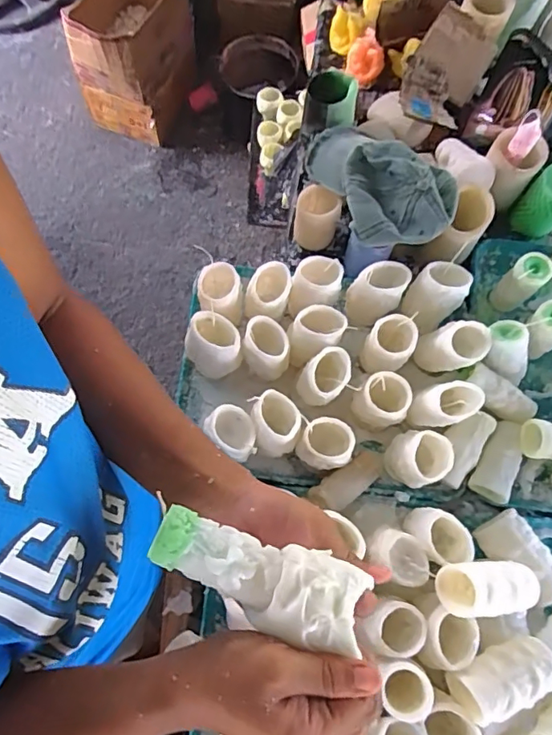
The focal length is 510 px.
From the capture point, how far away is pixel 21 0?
1853 millimetres

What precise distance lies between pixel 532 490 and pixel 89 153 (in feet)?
5.422

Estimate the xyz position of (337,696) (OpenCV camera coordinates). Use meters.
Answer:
(0.037, 0.200, 0.294)

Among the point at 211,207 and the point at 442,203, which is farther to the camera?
the point at 211,207

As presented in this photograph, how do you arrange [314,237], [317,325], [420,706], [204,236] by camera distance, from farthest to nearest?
[204,236], [314,237], [317,325], [420,706]

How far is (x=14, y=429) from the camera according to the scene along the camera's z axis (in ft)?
0.889

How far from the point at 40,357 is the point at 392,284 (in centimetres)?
55.9

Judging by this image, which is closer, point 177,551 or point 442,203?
point 177,551

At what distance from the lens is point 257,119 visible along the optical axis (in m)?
1.529

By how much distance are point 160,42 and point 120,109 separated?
221 mm

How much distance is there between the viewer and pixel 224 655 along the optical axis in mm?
294

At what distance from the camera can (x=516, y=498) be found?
755 mm

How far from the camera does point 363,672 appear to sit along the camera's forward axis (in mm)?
296

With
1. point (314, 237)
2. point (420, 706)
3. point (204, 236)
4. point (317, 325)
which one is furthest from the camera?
point (204, 236)

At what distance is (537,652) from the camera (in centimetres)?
59.1

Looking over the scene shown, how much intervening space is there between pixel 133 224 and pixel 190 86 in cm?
46.3

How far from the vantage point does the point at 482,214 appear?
787mm

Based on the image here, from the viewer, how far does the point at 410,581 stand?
2.019ft

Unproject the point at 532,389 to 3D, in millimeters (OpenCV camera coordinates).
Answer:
(392, 38, 817)

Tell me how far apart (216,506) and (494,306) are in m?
0.653

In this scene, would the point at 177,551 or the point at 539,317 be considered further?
the point at 539,317

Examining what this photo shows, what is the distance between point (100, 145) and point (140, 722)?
5.907ft

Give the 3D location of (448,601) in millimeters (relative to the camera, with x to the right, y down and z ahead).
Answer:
(202, 280, 597)
